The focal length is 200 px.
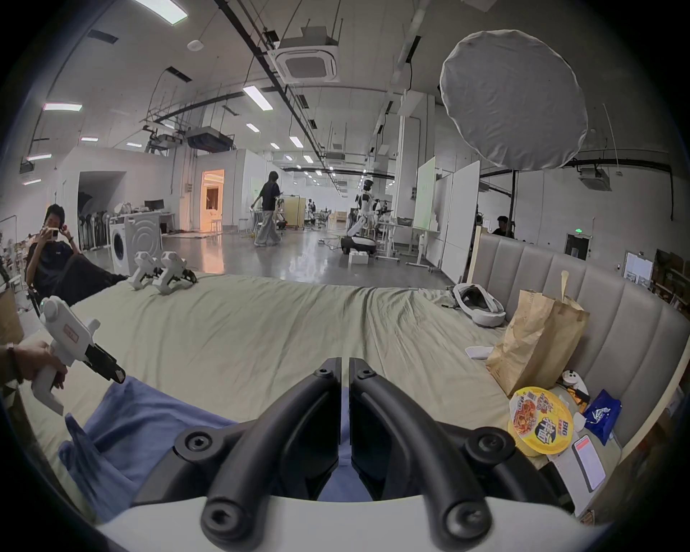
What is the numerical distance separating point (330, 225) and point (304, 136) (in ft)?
11.668

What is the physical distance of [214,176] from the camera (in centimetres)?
584.3

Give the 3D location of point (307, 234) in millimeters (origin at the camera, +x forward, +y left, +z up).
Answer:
(6259, 1185, 1319)

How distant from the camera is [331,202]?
6854 millimetres

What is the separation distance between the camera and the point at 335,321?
660mm

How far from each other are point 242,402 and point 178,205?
308.49 inches

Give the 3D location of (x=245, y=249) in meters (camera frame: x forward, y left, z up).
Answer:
(4.206, 2.225, 0.611)

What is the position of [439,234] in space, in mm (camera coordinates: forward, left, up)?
(3517, -1763, 786)

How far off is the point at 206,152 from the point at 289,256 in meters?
6.104

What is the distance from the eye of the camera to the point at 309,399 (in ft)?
0.230

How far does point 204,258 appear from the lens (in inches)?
130.31

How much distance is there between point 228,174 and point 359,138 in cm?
489.1

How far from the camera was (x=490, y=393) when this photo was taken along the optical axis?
357 mm

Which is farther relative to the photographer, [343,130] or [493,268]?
[343,130]

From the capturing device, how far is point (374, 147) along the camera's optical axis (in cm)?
639.9

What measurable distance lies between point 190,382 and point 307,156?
25.941 ft

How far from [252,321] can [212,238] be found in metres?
5.822

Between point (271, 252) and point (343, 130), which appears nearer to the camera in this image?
point (271, 252)

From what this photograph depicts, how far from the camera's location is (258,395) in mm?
338

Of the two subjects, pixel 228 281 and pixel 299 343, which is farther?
pixel 228 281

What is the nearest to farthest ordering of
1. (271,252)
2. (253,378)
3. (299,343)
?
1. (253,378)
2. (299,343)
3. (271,252)

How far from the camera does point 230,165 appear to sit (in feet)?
18.812

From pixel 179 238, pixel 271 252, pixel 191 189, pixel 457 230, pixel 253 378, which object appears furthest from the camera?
pixel 191 189
